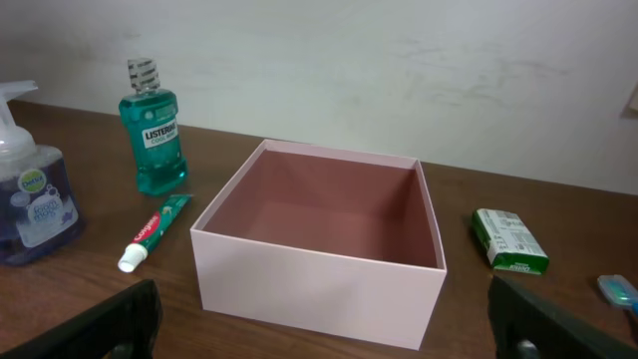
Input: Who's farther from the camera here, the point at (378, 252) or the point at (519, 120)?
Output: The point at (519, 120)
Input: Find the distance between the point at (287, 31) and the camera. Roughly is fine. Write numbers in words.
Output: Fifty-six centimetres
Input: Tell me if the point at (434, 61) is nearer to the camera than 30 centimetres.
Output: No
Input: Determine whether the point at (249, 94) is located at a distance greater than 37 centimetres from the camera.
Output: Yes
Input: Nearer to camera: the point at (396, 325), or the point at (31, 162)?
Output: The point at (396, 325)
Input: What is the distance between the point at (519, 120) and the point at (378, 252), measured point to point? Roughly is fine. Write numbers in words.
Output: Thirty-seven centimetres
